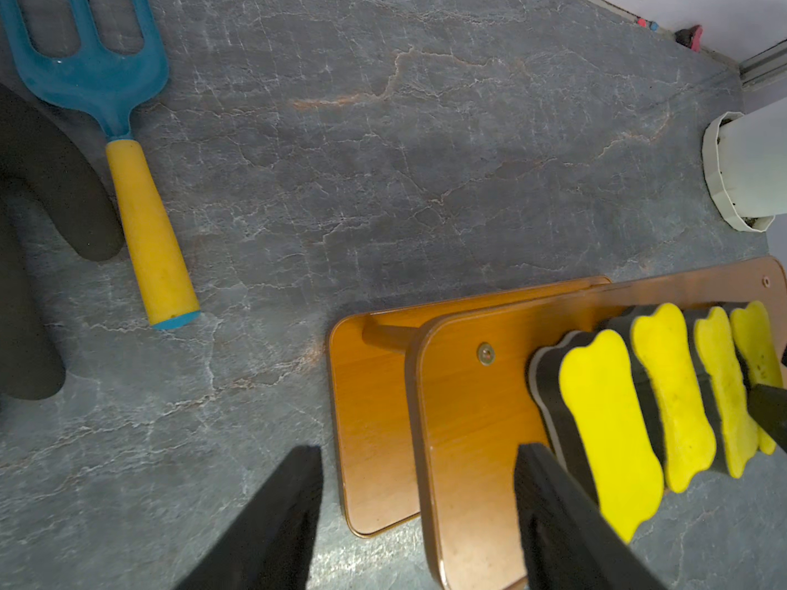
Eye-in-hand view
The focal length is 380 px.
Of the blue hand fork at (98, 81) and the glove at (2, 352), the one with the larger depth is the blue hand fork.
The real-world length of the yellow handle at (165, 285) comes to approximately 10.2 cm.
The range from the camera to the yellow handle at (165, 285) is 20.3 cm.
